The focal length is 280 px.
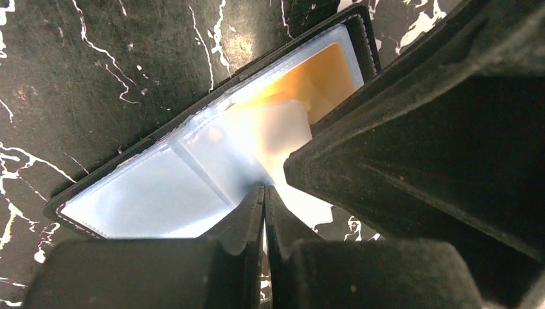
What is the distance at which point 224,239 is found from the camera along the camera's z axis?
0.250 feet

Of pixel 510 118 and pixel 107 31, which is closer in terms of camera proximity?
pixel 510 118

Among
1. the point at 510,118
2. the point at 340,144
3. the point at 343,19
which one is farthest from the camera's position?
the point at 343,19

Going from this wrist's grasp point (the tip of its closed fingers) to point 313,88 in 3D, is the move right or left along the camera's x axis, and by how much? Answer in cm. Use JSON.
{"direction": "right", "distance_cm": 2.3}

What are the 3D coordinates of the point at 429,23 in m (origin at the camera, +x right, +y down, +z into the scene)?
(0.075, -0.062, 0.127)

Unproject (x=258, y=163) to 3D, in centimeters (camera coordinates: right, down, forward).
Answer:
(-0.5, 0.3, 13.5)

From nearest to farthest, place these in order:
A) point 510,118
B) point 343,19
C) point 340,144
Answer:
point 510,118 → point 340,144 → point 343,19

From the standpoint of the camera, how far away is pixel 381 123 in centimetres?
7.0

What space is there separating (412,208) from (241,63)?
0.081m

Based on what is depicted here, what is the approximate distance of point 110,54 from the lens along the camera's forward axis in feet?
0.316

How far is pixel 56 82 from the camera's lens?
96 millimetres

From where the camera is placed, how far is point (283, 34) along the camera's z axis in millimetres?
110

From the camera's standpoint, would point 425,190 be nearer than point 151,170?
Yes

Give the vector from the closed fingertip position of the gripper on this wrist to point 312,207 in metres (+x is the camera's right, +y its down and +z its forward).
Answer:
(0.029, 0.012, 0.016)

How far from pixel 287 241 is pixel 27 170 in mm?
108

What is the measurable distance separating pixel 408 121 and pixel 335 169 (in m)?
0.030

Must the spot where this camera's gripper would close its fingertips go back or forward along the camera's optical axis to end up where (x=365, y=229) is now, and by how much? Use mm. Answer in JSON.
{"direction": "forward", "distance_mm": 60}

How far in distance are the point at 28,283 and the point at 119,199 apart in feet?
0.244

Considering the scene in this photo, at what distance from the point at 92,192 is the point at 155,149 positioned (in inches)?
1.36

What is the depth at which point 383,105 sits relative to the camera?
0.216ft

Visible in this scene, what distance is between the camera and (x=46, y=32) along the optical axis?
8.8 centimetres

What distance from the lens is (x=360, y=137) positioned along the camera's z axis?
0.078 metres

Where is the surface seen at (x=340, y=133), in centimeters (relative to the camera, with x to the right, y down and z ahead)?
(2.1, -0.7, 8.1)

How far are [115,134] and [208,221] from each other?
0.063 metres

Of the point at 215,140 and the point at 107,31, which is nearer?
the point at 107,31

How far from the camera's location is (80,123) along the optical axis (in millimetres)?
106

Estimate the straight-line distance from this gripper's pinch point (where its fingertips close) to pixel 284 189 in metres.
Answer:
0.011
